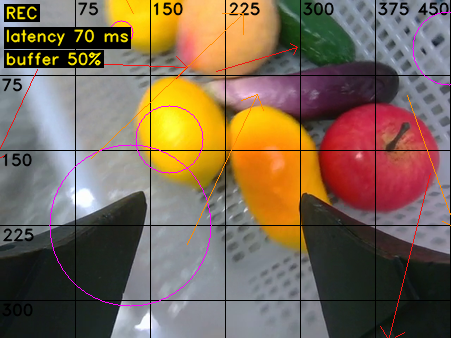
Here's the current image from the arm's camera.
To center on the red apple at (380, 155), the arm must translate right.
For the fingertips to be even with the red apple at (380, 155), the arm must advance 4.1 centimeters.
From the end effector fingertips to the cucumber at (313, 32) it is 16.6 centimeters.
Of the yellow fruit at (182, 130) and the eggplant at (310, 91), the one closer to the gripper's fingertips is the yellow fruit.
